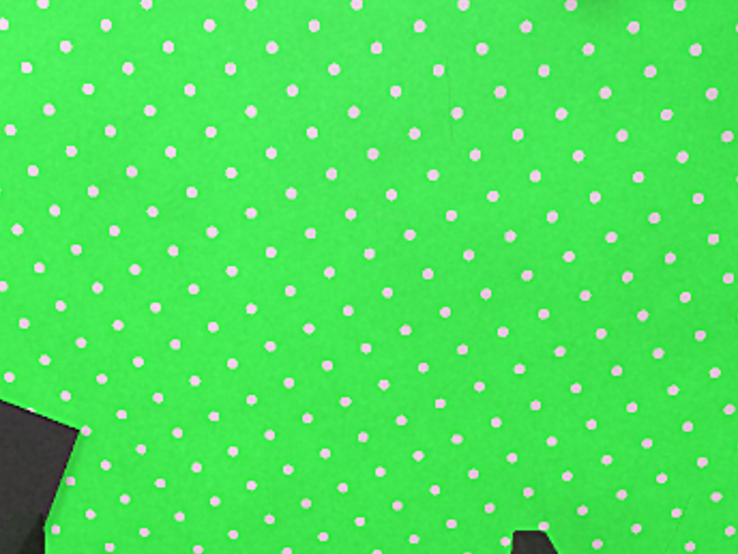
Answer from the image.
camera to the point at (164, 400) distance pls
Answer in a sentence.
The range from the camera to the point at (164, 400) is 12.9 inches.
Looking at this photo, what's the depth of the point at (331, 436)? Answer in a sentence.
In camera coordinates, the point at (331, 436) has a depth of 13.1 inches.
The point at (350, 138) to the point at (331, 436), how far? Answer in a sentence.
A straight line from the point at (350, 138) to the point at (331, 436) would be 4.2 inches long.
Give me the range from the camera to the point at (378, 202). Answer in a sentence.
From the lens, the point at (378, 202) is about 12.4 inches away.
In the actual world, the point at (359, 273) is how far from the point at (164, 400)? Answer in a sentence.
The point at (164, 400) lies at a distance from the point at (359, 273) of about 3.3 inches.
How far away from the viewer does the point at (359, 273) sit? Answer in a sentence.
From the viewpoint of this photo, the point at (359, 273) is 12.6 inches away.
